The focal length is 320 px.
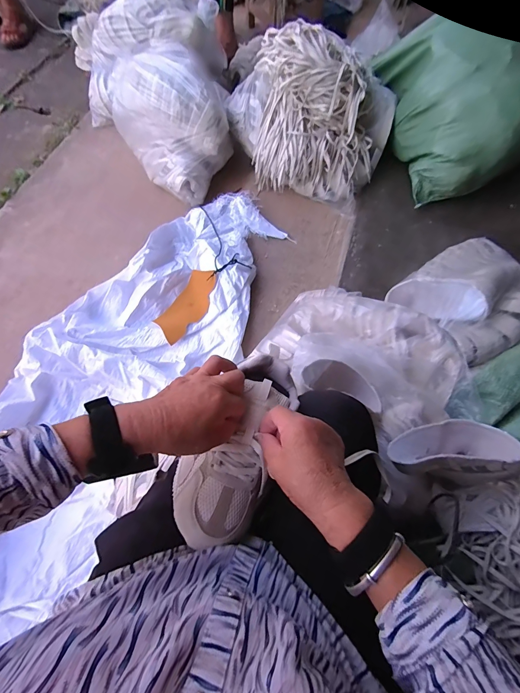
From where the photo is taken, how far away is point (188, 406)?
0.310 m

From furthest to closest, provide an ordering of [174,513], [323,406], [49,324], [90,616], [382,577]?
[49,324] → [323,406] → [174,513] → [382,577] → [90,616]

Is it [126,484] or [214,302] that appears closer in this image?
[126,484]

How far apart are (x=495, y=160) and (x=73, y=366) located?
4.286 feet

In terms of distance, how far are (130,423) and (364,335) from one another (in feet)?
1.922

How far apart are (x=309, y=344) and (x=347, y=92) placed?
32.06 inches

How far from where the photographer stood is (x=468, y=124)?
0.907m

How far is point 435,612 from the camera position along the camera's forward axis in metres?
0.230

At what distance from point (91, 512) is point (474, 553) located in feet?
2.424

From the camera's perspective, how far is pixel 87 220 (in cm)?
111.2

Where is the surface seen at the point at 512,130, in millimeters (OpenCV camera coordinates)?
(692, -591, 884)

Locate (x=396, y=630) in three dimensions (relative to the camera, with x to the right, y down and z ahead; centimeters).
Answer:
(10.1, 21.0, 23.9)

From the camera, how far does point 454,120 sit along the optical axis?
36.26 inches

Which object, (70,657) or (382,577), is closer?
(70,657)

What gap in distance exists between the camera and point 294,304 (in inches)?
32.89

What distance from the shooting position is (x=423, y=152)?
1012 mm

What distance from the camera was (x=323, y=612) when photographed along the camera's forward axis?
32.6cm

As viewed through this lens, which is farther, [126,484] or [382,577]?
[126,484]

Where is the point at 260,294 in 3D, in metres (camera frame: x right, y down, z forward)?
(0.001, -0.153, 0.957)

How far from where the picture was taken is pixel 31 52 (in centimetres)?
157.7

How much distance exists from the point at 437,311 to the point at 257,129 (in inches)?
31.53

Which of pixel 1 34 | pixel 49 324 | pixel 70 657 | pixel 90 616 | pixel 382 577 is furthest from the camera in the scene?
pixel 1 34

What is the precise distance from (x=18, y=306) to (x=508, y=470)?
4.019 ft
